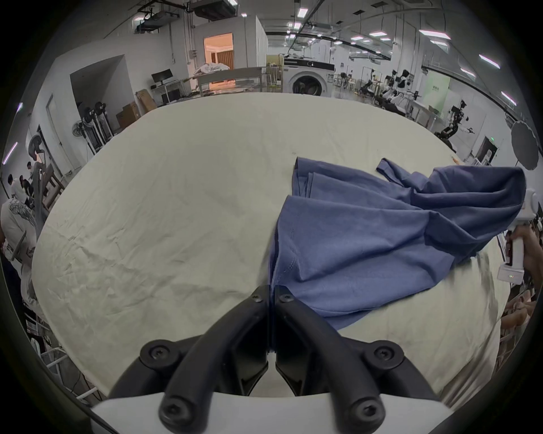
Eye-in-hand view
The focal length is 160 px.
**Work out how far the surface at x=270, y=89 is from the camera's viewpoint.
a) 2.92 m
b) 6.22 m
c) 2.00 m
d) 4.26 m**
d) 4.26 m

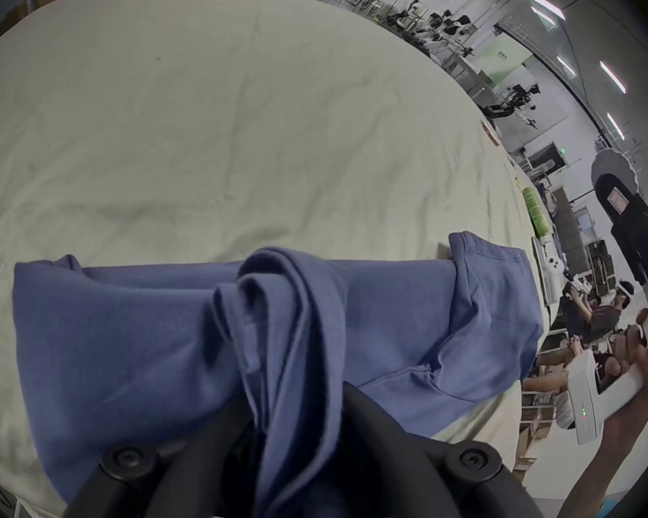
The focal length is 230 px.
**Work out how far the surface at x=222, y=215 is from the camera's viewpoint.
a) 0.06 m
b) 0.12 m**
b) 0.12 m

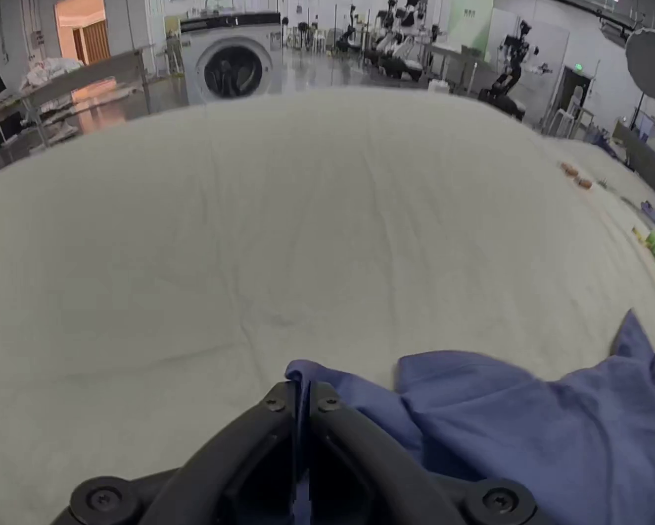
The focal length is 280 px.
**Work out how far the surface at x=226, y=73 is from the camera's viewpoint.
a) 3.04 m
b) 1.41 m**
b) 1.41 m

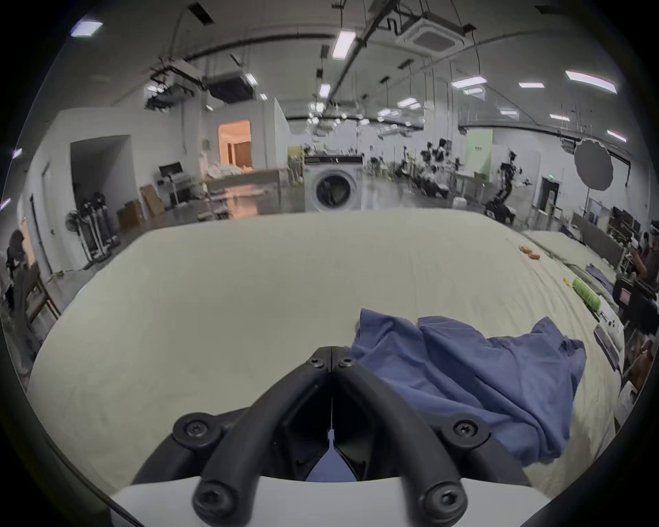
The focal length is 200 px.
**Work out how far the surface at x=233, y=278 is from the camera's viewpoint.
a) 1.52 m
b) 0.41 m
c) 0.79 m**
b) 0.41 m

